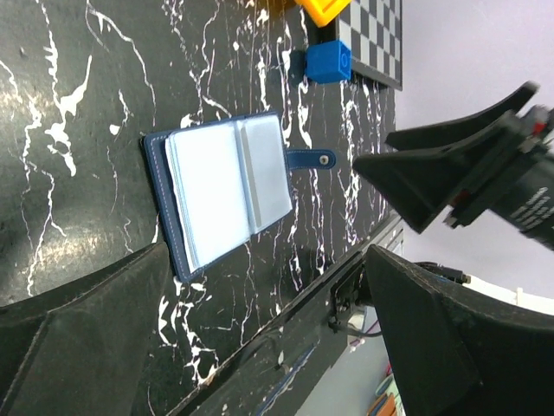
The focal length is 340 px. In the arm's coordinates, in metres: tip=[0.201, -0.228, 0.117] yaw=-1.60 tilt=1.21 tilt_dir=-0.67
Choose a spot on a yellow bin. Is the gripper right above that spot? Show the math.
Yellow bin: pixel (318, 15)
Going straight down, the gripper lands at: (124, 237)
Offset right in the picture: about 0.179 m
Offset up in the picture: about 0.203 m
Picture right, in the arm's axes = (cos(yaw), sin(yaw)) = (cos(-1.60), sin(-1.60)) = (-0.029, -1.000)
Picture up, in the arm's axes = (-sin(yaw), cos(yaw)) = (1.000, -0.029)
Move = offset right * picture right + offset up * picture up = 0.179 * (-0.029, -1.000) + 0.203 * (1.000, -0.029) = (0.198, -0.185) m
Goal = tip + move = (0.201, -0.228) + (0.198, -0.185) = (0.399, -0.413) m
Length of the move = sqrt(0.198^2 + (-0.185)^2) = 0.271 m
Lined up (within 0.02 m)? 0.271 >= 0.02, so no
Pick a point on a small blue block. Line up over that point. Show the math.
Small blue block: pixel (330, 58)
Going straight down, the gripper lands at: (124, 237)
Offset right in the picture: about 0.210 m
Offset up in the picture: about 0.172 m
Picture right, in the arm's axes = (cos(yaw), sin(yaw)) = (cos(-1.60), sin(-1.60)) = (-0.029, -1.000)
Picture up, in the arm's axes = (-sin(yaw), cos(yaw)) = (1.000, -0.029)
Move = offset right * picture right + offset up * picture up = 0.210 * (-0.029, -1.000) + 0.172 * (1.000, -0.029) = (0.166, -0.215) m
Goal = tip + move = (0.201, -0.228) + (0.166, -0.215) = (0.367, -0.443) m
Length of the move = sqrt(0.166^2 + (-0.215)^2) = 0.272 m
Lined up before the move (within 0.02 m)? 0.272 >= 0.02, so no
